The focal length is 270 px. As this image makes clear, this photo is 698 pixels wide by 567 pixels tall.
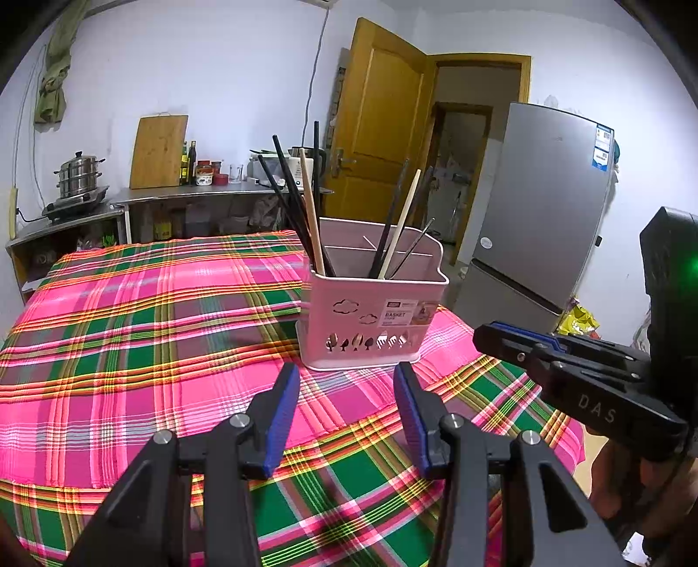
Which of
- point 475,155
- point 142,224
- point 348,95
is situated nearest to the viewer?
point 142,224

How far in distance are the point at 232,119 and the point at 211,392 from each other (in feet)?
5.51

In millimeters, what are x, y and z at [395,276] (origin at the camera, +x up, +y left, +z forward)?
(27, -56, 300)

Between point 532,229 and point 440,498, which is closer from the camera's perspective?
point 440,498

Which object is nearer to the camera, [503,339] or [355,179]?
[503,339]

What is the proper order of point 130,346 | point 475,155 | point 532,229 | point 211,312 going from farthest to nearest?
1. point 475,155
2. point 532,229
3. point 211,312
4. point 130,346

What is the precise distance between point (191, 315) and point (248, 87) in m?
1.66

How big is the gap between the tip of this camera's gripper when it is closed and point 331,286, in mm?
117

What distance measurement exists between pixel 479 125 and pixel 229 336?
3549 mm

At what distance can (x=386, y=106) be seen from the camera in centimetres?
142.9

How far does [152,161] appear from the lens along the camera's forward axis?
42.09 inches

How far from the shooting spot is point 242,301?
366 mm

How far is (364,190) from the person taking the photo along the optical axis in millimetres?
1697

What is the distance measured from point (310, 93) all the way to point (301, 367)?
1893 millimetres

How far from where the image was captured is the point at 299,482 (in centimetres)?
16.9

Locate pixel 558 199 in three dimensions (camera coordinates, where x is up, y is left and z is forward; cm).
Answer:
(38.6, -81.2, 73.0)

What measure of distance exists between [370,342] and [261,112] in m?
1.72

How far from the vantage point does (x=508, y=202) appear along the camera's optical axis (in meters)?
0.91

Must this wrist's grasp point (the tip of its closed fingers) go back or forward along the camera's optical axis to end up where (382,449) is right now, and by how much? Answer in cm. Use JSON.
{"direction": "forward", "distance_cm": 7.8}

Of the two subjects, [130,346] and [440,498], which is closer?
[440,498]

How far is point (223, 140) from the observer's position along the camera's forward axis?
51.41 inches

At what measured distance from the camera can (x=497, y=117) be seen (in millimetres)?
2025

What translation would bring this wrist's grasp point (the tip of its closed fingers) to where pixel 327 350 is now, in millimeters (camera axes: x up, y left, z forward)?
(-18, 18, 148)

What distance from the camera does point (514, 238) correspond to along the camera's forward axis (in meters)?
0.93

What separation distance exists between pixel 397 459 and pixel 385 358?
12.7 cm

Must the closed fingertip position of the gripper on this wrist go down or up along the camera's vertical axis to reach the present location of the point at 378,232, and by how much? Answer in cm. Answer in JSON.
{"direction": "up", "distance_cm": 11.7}

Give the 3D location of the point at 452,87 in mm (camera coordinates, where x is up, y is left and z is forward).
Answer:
(2595, -1311, 2311)
